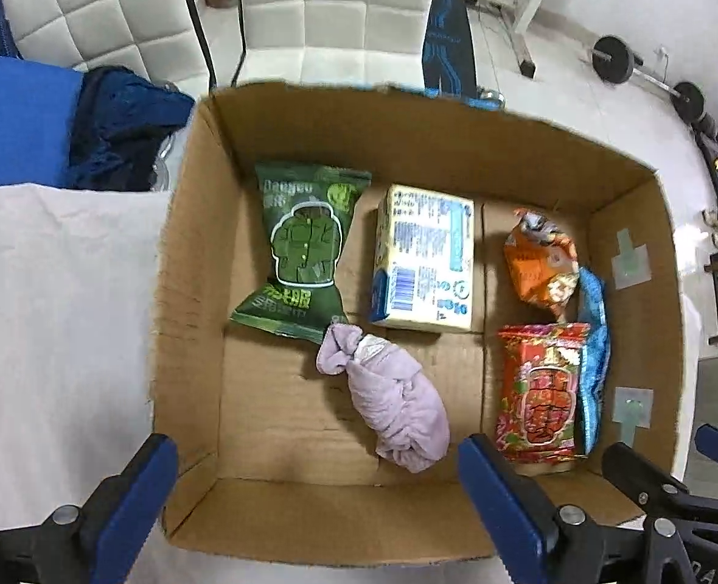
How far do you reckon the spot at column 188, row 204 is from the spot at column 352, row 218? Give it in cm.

11.6 cm

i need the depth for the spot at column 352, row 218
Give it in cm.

26.1 cm

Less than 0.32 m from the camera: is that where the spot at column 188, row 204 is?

Yes

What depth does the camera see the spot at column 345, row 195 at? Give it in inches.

9.8 in

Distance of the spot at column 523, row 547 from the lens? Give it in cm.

6.7 cm

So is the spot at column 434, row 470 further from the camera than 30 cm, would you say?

No

